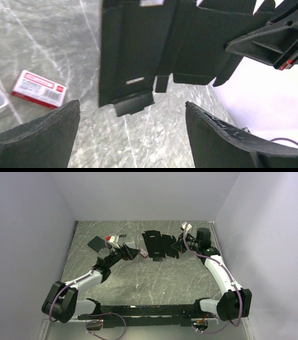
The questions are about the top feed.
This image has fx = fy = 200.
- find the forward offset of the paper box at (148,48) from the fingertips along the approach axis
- 0.112 metres
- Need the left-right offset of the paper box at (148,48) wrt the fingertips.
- Right: 0.015 metres
